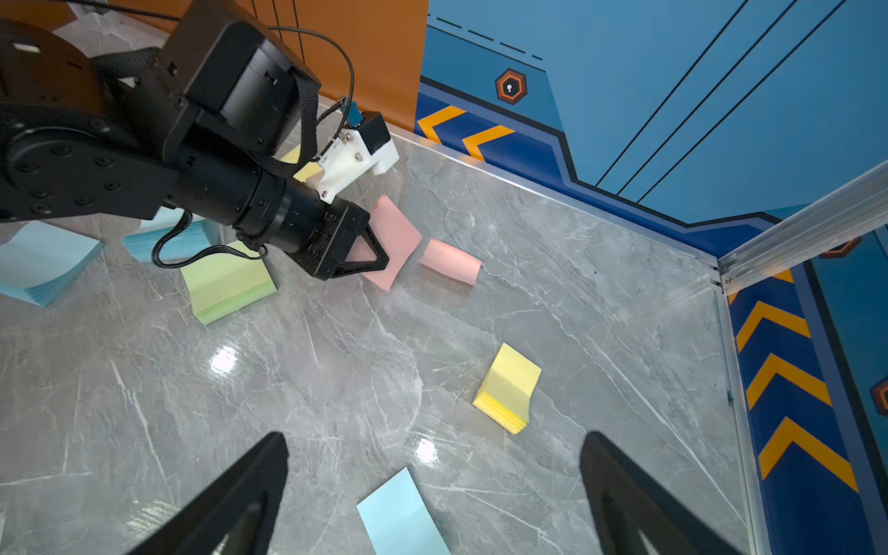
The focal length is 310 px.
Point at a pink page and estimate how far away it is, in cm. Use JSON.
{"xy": [449, 262], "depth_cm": 41.0}
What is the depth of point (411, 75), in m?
0.479
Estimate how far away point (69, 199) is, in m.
0.146
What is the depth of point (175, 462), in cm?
27.6
